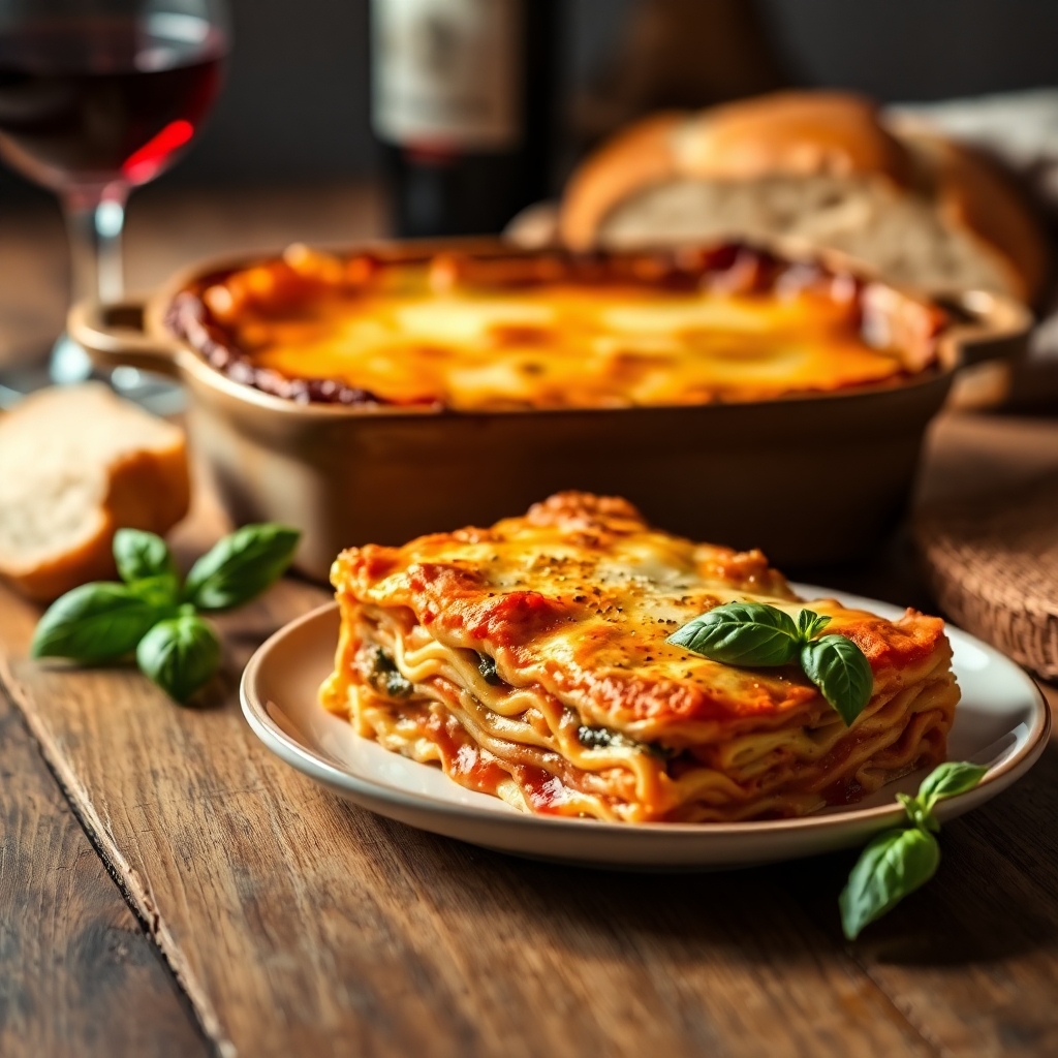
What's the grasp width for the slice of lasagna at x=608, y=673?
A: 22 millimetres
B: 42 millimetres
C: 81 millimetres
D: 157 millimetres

C

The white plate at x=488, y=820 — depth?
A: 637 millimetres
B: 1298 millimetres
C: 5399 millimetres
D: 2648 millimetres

A

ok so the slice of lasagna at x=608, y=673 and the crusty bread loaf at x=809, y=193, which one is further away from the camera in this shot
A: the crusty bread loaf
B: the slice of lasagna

A

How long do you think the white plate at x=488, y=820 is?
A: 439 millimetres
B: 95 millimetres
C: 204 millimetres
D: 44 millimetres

C

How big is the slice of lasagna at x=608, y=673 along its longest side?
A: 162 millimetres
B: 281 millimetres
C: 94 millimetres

A

